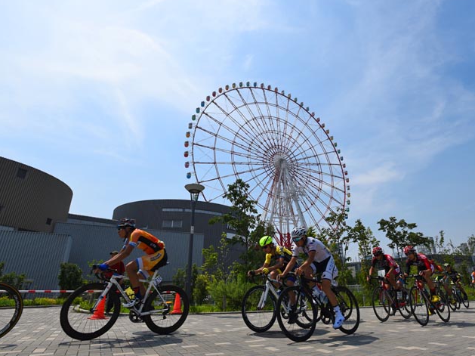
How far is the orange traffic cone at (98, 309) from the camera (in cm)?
475.4
